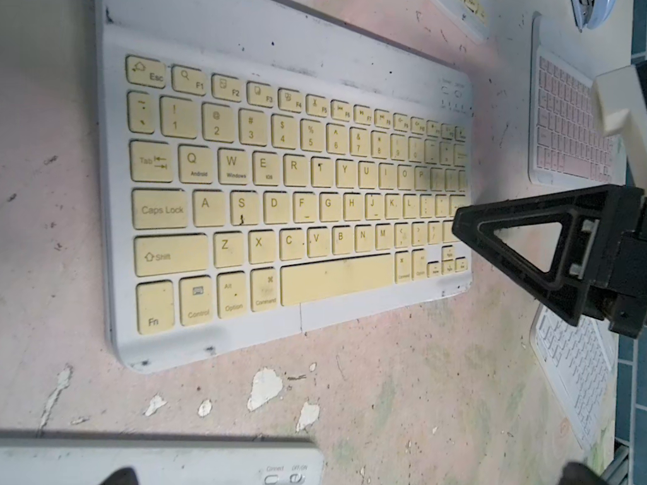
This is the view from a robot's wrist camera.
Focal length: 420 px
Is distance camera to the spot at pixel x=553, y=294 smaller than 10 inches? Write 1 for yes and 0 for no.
1
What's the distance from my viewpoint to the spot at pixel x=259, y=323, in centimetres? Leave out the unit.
21.0
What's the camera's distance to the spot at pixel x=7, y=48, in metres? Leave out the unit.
0.146
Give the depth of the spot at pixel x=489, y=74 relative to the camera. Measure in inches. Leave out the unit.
13.3
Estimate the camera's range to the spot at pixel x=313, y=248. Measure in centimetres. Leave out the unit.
22.8
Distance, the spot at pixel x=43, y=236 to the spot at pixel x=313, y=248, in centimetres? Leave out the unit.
11.8
